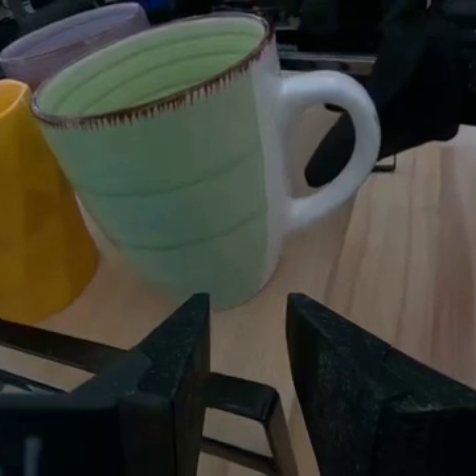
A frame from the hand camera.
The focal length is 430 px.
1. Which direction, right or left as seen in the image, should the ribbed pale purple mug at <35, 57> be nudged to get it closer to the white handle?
Right
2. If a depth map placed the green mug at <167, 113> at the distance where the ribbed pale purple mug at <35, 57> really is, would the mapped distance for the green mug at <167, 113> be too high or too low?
Too high
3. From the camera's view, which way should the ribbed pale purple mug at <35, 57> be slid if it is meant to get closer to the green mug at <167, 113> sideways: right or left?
Right
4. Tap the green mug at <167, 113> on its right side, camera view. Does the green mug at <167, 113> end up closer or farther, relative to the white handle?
Farther
